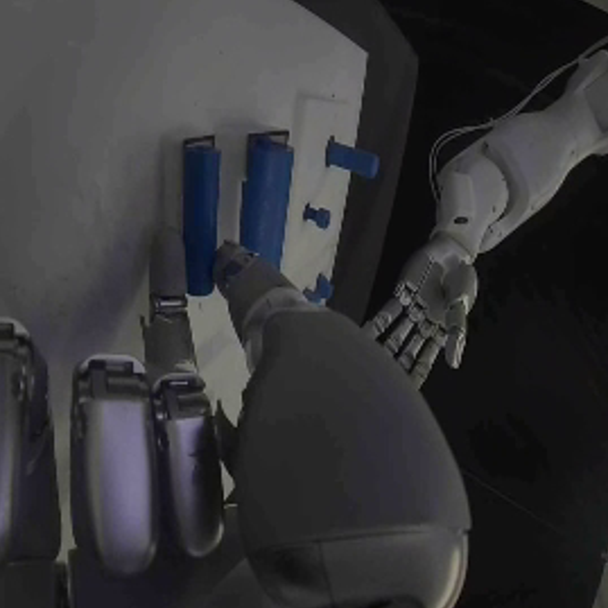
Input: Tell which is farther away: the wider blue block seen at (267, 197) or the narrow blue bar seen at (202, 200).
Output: wider blue block
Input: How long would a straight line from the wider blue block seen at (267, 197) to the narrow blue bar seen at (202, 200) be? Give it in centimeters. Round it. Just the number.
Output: 4
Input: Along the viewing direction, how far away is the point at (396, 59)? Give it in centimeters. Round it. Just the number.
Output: 43
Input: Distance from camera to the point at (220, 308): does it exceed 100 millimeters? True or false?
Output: True.
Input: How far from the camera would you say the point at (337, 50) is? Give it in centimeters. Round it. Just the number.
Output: 24
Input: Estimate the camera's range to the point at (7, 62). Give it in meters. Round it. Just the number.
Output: 0.05
